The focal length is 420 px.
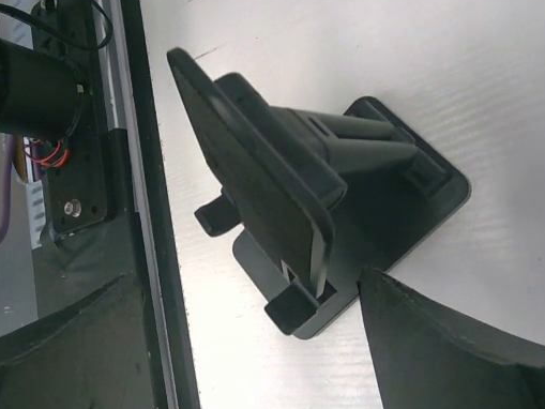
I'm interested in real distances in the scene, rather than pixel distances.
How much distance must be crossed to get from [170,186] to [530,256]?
0.208 m

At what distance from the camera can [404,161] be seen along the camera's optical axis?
0.171 metres

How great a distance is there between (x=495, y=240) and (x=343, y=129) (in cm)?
8.8

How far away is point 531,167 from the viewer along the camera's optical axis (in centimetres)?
17.8

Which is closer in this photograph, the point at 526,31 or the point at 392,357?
the point at 392,357

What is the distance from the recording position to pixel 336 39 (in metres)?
0.225

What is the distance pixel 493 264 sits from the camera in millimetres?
183

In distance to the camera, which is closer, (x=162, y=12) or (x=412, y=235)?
(x=412, y=235)

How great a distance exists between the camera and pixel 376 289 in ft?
0.428

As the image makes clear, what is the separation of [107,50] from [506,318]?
31.0cm

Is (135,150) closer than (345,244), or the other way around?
(345,244)

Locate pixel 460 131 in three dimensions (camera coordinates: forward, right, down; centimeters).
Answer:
(19.2, 8.4, -3.3)

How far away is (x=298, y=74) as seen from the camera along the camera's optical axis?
0.236 m

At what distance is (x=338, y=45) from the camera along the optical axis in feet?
0.737

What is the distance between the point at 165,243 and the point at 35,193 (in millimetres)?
158

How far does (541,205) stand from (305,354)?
0.133 metres

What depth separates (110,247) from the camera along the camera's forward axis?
30.5cm

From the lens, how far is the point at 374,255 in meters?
0.202

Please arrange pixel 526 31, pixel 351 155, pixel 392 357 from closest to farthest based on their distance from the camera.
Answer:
pixel 392 357 → pixel 351 155 → pixel 526 31

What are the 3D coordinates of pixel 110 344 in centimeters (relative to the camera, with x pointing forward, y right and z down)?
(11.2, -4.5, 3.9)

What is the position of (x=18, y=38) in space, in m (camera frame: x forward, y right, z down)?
(0.382, -0.234, -0.154)

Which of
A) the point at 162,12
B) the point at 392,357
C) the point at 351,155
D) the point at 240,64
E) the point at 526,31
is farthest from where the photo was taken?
the point at 162,12

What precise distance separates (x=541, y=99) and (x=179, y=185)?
202 mm
